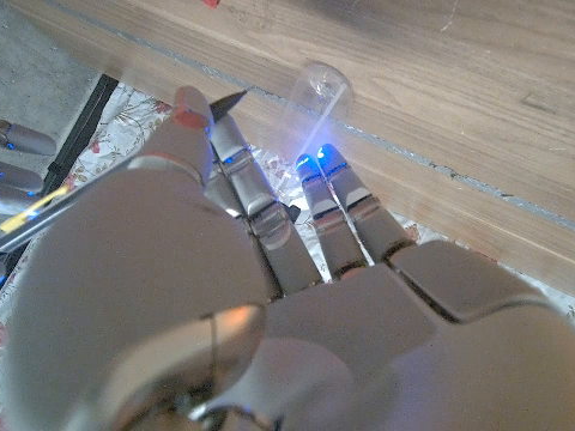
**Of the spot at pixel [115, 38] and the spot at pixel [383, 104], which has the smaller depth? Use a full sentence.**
Of the spot at pixel [115, 38] and the spot at pixel [383, 104], the camera is closer to the spot at pixel [383, 104].

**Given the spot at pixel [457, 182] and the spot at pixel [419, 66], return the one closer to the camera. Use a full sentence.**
In the comparison between the spot at pixel [457, 182] and the spot at pixel [419, 66], the closer to the camera is the spot at pixel [419, 66].

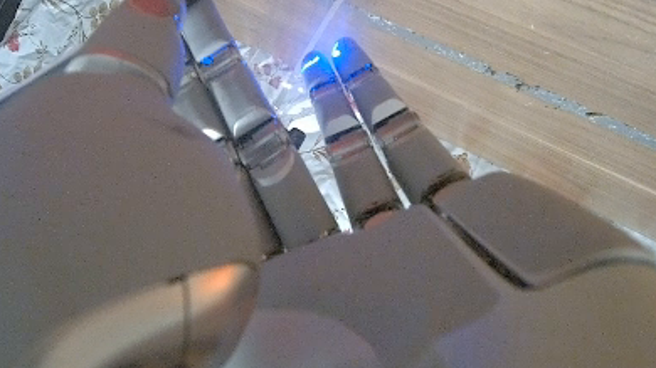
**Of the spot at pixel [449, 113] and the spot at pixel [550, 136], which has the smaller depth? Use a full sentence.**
Of the spot at pixel [449, 113] and the spot at pixel [550, 136], the camera is closer to the spot at pixel [550, 136].

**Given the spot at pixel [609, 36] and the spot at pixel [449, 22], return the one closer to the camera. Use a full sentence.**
In the comparison between the spot at pixel [609, 36] and the spot at pixel [449, 22], the closer to the camera is the spot at pixel [609, 36].

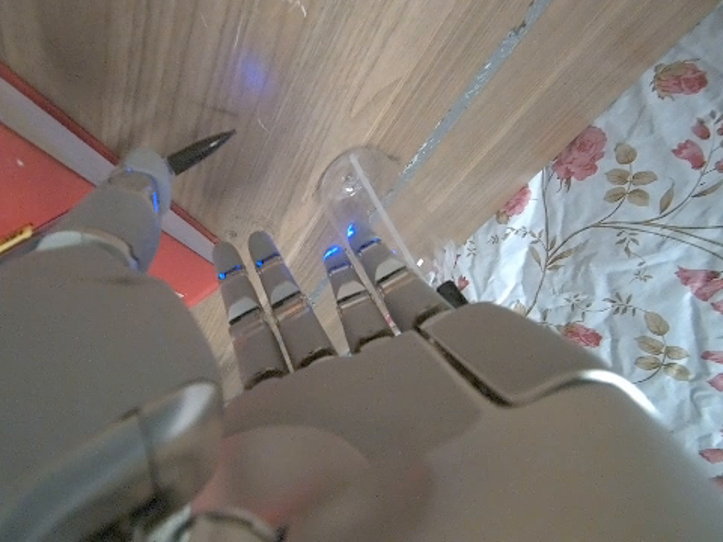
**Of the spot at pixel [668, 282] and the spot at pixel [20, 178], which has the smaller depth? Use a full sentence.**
Of the spot at pixel [668, 282] and the spot at pixel [20, 178], the camera is closer to the spot at pixel [20, 178].

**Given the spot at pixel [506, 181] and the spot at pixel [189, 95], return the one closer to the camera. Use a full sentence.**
In the comparison between the spot at pixel [506, 181] and the spot at pixel [189, 95], the closer to the camera is the spot at pixel [189, 95].

